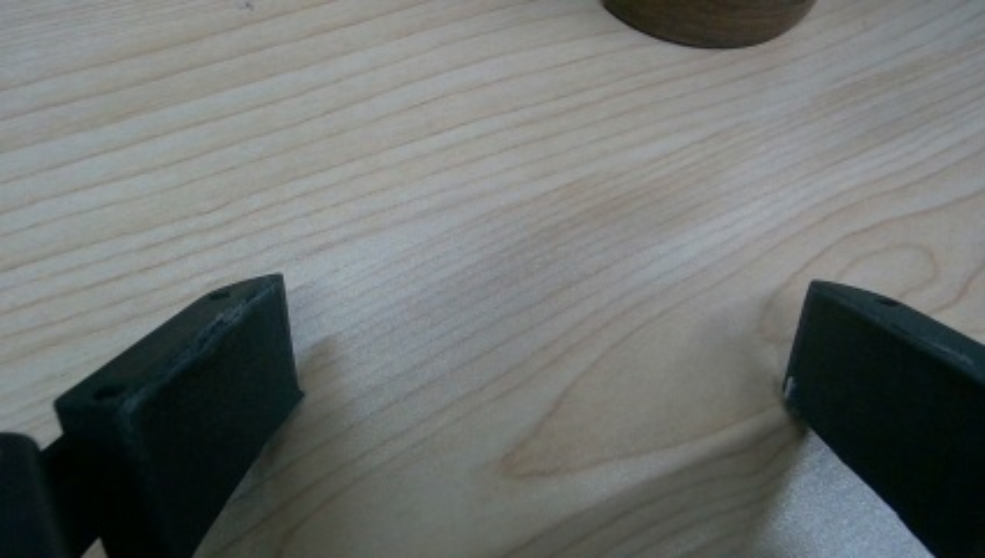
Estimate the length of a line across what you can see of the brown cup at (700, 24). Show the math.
Real size ≈ 4.4 cm
Edges: (628, 24), (795, 24)
Size in the image = 795 − 628 = 167 px
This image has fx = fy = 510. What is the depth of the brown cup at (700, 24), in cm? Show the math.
Depth = focal length × real size ÷ size in the image = 510 × 4.4 ÷ 167 = 13.4 cm
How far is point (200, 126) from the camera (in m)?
0.12
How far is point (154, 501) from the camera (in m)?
0.05
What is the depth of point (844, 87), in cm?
12.8
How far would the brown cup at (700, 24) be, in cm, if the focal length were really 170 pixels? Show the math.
Depth = focal length × real size ÷ size in the image = 170 × 4.4 ÷ 167 = 4.5 cm
